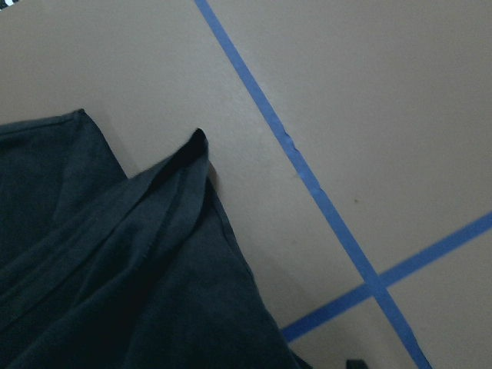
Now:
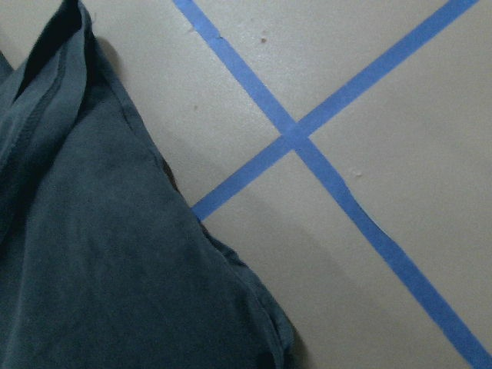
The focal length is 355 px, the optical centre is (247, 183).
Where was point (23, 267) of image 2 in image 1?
out of view
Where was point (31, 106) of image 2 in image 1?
[159, 219]
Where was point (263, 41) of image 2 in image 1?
[354, 200]
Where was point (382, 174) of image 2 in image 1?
[441, 331]
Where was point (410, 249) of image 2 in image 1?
out of view
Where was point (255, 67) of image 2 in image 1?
[347, 220]
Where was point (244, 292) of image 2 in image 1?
out of view
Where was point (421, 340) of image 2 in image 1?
out of view
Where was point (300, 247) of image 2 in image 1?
out of view
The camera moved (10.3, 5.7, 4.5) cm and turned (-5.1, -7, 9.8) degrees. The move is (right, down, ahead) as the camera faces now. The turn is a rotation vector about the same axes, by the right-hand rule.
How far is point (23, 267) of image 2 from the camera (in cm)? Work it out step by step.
Match in image 1: out of view, so can't triangulate
Estimated depth ≈ 20.0 cm
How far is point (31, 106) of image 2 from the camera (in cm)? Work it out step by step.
Match in image 1: (159, 219)
Lens distortion: small
Without the rotation = (159, 219) rotated by (5.1, 7, -9.8) degrees = (209, 197)
Shift in x = 209 − 31 = 178 px
Pixels from centre = 209 − 247 = -38 px
Depth = (focal length × move right − pixels from centre × move ahead) ÷ shift = (355 × 10.3 − (-38) × 4.5) ÷ 178 = (3656.5 − (-171)) ÷ 178 = 3827.5 ÷ 178 = 21.5 cm
